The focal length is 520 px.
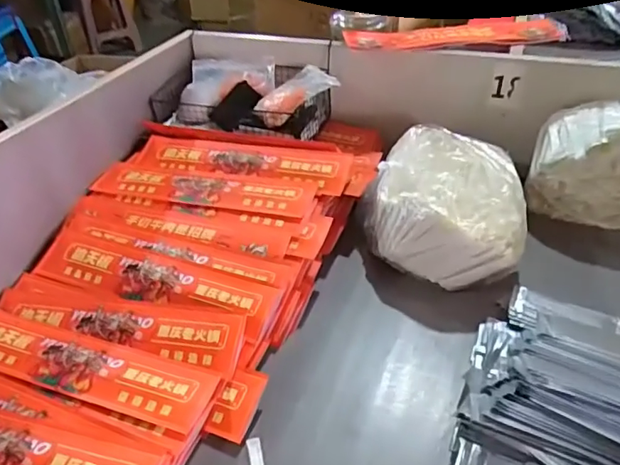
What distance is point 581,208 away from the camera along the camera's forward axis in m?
0.770

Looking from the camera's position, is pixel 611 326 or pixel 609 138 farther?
pixel 609 138

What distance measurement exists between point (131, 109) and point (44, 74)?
229 mm

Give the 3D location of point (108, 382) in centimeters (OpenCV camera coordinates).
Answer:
(-20.9, 15.6, 53.1)

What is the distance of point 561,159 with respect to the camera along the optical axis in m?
0.729

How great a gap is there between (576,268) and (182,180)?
0.559 metres

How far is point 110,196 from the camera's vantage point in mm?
740

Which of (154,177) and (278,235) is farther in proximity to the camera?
(154,177)

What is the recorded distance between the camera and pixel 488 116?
828mm

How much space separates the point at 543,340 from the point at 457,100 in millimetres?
423

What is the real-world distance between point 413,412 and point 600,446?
0.576 ft

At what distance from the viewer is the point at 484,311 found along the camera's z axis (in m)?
0.647

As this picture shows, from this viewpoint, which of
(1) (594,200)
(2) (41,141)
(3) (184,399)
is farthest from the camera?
(1) (594,200)

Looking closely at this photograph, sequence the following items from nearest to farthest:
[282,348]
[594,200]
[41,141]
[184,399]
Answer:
[184,399]
[282,348]
[41,141]
[594,200]

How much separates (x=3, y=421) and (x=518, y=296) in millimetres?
579

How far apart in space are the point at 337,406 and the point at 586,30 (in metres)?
1.285

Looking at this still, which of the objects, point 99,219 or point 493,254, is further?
point 99,219

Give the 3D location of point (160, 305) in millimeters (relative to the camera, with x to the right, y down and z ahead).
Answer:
(-178, 86, 609)

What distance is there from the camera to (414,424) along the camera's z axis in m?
0.530

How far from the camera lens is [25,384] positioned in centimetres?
54.1

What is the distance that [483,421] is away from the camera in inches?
17.18

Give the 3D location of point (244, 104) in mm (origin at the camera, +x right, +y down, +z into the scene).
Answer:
(-108, -212, 854)

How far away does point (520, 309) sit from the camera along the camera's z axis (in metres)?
0.622
